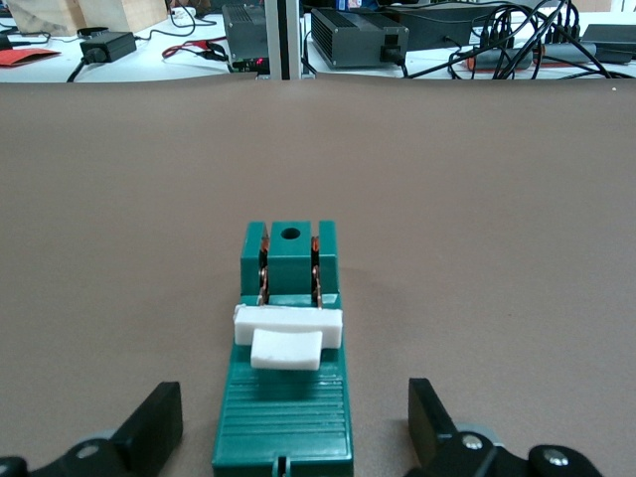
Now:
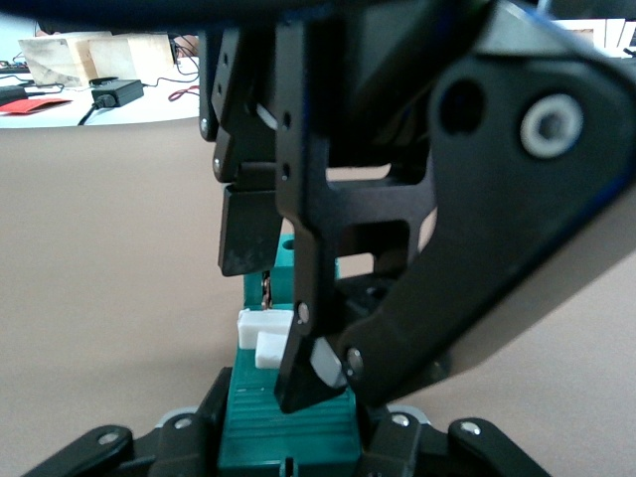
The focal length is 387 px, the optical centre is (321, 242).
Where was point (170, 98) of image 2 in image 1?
[164, 55]
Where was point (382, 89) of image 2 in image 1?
moved
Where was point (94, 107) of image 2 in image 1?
[84, 62]
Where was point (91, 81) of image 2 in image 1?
[80, 31]
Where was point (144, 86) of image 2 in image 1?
[137, 40]
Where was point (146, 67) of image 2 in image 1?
[138, 16]
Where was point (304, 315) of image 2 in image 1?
moved
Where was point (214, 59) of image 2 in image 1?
moved
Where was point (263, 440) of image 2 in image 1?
[259, 438]
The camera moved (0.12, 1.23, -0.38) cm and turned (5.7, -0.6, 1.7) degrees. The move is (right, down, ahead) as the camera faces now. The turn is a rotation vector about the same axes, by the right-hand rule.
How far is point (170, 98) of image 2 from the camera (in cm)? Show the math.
In image 1: (164, 55)
Lens distortion: small
Without the rotation = (164, 55) rotated by (-5.7, 0.6, -1.7) degrees = (170, 105)
Parallax in y = 105 - 98 = 7 px, too small to triangulate
Depth ~ 69.4 cm
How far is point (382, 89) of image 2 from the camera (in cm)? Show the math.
In image 1: it moved, so can't triangulate
Depth ~ 7.0 cm
